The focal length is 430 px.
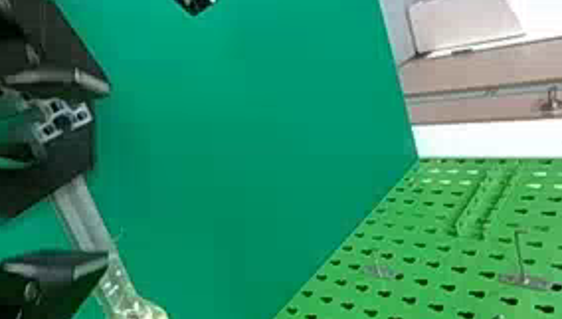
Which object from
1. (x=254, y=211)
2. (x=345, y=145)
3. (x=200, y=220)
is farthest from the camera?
(x=345, y=145)

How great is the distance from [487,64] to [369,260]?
4.973 feet

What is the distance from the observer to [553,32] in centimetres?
213.1

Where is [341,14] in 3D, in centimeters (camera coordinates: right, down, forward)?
(13.6, -32.3, 96.5)

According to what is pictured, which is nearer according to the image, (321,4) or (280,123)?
(280,123)

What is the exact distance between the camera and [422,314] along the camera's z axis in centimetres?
69.5

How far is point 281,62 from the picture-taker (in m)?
0.840

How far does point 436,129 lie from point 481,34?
1.113 metres

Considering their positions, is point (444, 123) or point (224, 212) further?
point (444, 123)

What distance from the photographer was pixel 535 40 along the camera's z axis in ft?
6.803

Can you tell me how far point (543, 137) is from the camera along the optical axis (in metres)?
1.308

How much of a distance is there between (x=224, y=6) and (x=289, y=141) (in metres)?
0.276

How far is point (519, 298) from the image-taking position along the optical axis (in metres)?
0.654

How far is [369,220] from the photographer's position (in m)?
1.008

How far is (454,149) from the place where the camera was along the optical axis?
1.437 m

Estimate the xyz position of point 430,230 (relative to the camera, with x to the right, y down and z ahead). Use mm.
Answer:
(315, 151, 892)

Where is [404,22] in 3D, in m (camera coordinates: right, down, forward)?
(0.759, -0.836, 2.632)

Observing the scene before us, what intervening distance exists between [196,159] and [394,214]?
1.688 feet

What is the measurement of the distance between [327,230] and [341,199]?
0.082m

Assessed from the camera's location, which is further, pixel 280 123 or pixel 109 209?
pixel 280 123

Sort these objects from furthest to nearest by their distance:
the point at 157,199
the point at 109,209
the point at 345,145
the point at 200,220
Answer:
the point at 345,145
the point at 200,220
the point at 157,199
the point at 109,209

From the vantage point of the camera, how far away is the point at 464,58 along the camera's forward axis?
7.252ft

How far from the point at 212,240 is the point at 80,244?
45.1 cm
